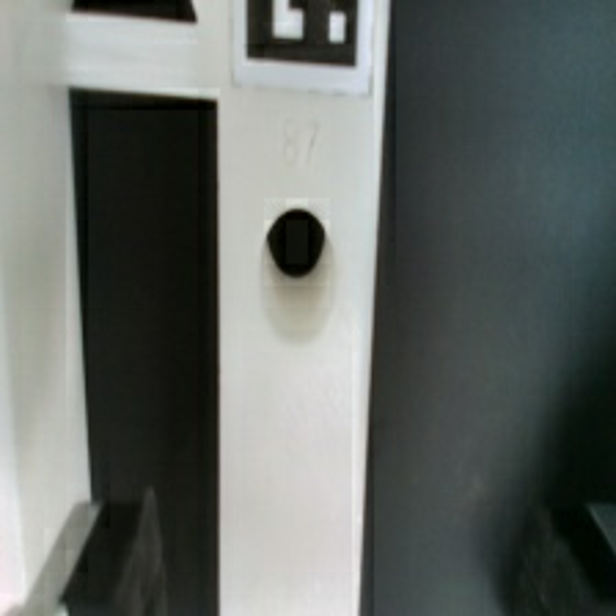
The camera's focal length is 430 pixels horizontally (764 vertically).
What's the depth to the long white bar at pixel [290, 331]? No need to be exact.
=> about 86 mm
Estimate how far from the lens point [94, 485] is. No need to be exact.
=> about 121 mm
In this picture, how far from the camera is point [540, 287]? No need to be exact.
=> about 118 mm
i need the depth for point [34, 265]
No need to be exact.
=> about 91 mm
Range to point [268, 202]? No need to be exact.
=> about 82 mm
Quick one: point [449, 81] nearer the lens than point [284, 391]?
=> no
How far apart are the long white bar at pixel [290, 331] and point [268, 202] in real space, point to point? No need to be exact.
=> about 15 mm
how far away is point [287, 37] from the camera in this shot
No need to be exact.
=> about 78 mm
